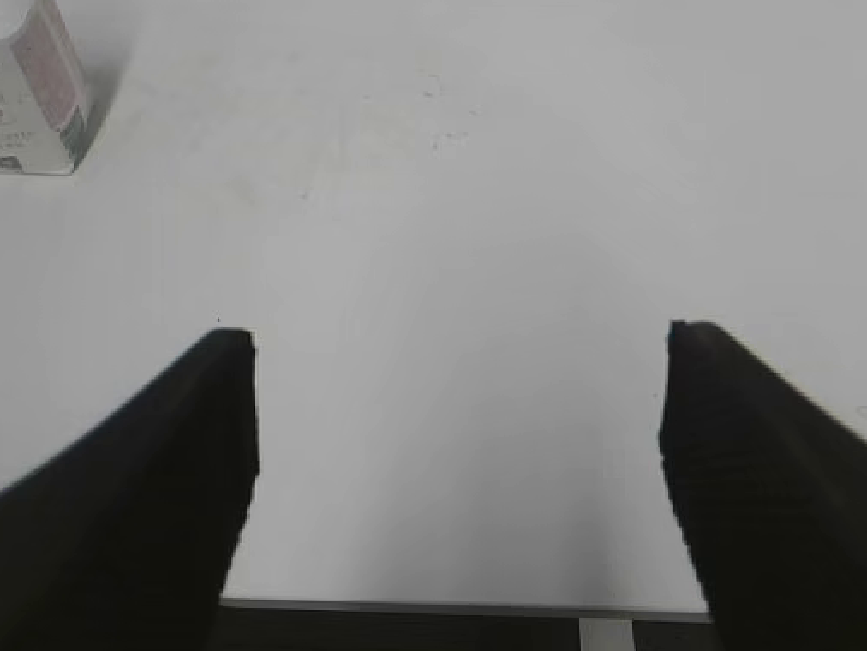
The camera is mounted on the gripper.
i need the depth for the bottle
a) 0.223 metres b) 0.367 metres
b)
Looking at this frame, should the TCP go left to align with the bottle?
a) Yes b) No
a)
